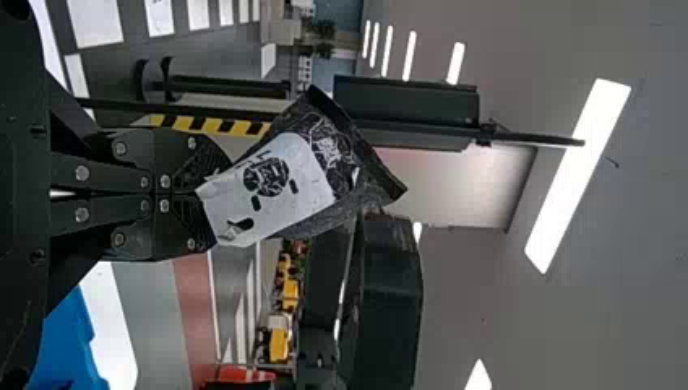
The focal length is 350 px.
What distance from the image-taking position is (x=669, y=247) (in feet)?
4.992

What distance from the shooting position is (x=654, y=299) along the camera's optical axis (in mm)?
1566

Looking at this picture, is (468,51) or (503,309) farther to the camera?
(468,51)

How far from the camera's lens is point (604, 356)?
70.93 inches

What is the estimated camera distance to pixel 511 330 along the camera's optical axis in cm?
263.1

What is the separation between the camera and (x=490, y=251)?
304.7 cm

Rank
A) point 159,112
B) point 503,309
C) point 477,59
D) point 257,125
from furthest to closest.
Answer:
point 477,59, point 503,309, point 257,125, point 159,112

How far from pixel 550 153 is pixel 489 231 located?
3.136 ft

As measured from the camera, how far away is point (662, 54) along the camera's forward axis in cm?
162.7

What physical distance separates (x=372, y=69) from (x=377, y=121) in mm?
8432

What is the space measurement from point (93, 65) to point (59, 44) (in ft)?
0.726

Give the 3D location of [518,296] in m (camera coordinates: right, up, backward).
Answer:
(1.292, -0.765, -2.593)

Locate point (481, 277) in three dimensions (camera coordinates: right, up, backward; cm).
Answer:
(123.9, -75.7, -317.5)

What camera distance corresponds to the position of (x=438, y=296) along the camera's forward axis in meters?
4.042

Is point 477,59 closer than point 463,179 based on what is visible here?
No

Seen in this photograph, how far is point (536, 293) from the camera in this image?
2387mm

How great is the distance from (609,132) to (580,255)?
0.711m

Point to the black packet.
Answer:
[357, 173]
